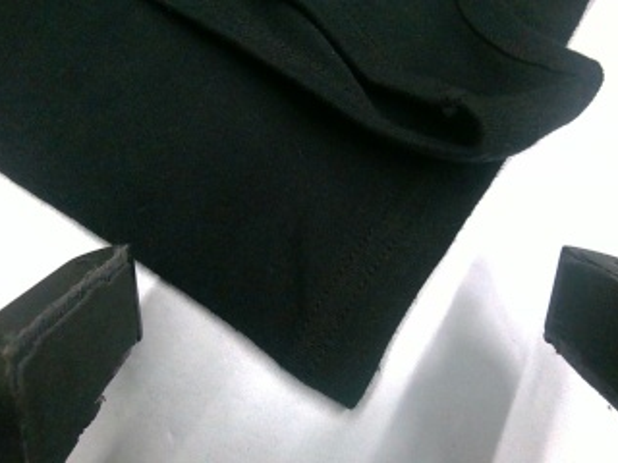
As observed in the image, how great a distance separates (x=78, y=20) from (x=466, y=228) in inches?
5.37

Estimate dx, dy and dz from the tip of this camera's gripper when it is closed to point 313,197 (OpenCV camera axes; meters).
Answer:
(-0.007, -0.017, 0.006)

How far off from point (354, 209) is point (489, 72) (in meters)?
0.071

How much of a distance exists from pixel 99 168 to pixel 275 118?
0.170 feet

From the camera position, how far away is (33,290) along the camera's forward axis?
2.57 inches

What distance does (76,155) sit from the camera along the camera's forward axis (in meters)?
0.114

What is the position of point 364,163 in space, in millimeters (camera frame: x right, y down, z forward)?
(16, -20, 122)

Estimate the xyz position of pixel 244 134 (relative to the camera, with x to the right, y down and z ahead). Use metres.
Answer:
(-0.019, -0.029, 0.123)

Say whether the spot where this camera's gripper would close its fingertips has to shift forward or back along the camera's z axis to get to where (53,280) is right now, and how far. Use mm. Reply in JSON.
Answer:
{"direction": "back", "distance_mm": 45}

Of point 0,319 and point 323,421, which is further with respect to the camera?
point 323,421

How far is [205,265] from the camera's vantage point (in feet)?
0.354

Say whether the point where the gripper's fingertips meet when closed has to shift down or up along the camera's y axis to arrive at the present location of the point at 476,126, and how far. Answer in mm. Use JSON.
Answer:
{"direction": "up", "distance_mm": 37}

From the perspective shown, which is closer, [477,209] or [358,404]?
[358,404]

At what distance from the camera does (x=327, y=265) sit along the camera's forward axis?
111 millimetres

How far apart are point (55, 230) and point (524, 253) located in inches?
5.09

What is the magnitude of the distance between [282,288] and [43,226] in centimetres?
6.4

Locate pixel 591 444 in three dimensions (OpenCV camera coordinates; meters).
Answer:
(0.068, 0.051, 0.100)

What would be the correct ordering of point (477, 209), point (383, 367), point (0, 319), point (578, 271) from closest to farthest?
point (0, 319), point (578, 271), point (383, 367), point (477, 209)

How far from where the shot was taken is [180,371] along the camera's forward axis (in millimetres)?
97

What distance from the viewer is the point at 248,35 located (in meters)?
0.135

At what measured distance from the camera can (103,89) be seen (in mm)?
123

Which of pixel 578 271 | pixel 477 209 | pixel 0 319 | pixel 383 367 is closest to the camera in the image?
pixel 0 319

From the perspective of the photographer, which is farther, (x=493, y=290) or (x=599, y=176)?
(x=599, y=176)

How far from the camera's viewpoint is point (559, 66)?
14.4 cm

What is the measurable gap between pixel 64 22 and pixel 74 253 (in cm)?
7.8

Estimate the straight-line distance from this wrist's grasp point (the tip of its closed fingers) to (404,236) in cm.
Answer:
1.9

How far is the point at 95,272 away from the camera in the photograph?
7.3cm
